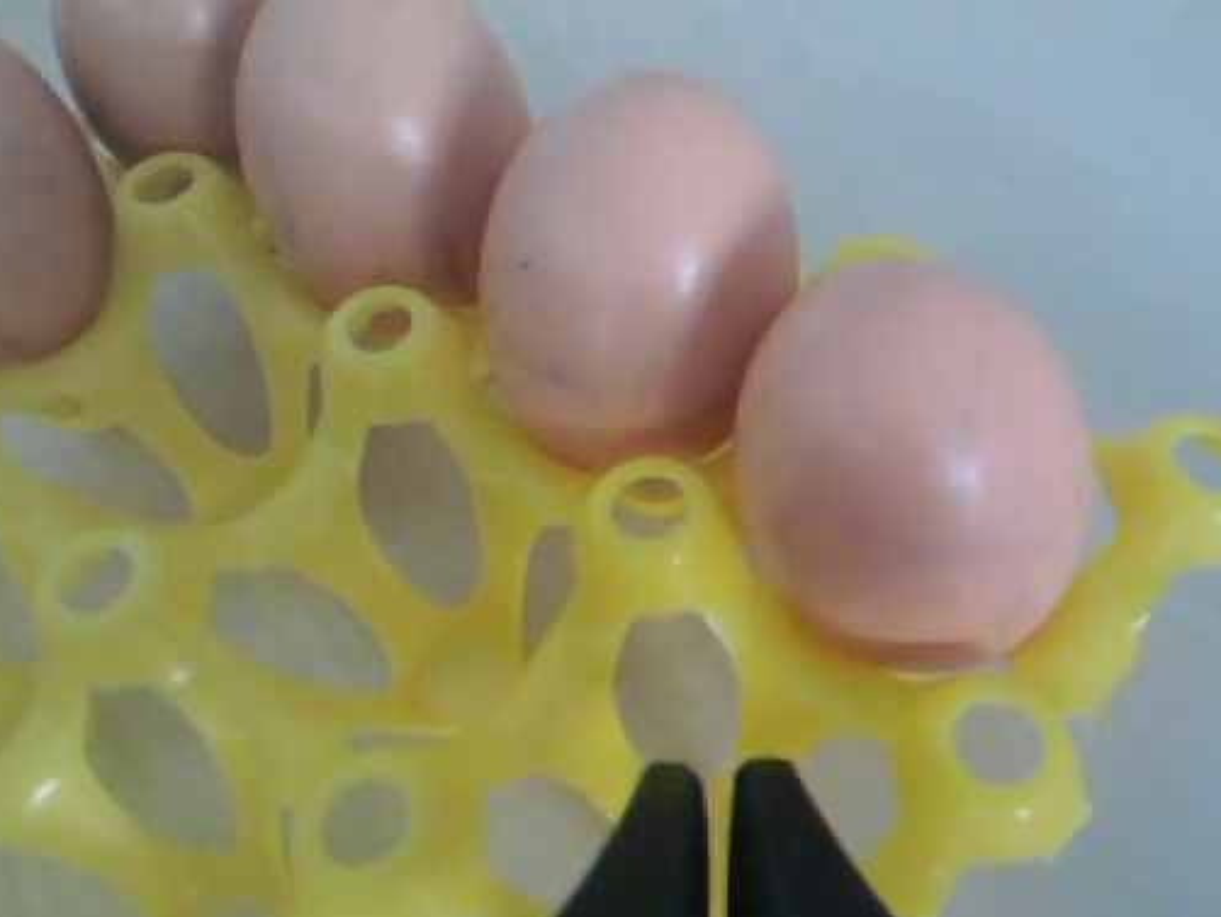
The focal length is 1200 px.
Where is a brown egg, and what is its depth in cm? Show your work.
Location: (27, 212)
Endpoints: (29, 64), (29, 361)
Size in the image = 361 - 64 = 297 px
True size: about 4.5 cm
Depth = focal length * true size / size in the image = 1200 * 4.5 / 297 = 18.2 cm
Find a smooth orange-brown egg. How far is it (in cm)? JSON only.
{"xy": [147, 62], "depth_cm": 18.8}
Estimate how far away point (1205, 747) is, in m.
0.182
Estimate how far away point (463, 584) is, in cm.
20.1
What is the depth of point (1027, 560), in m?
0.136
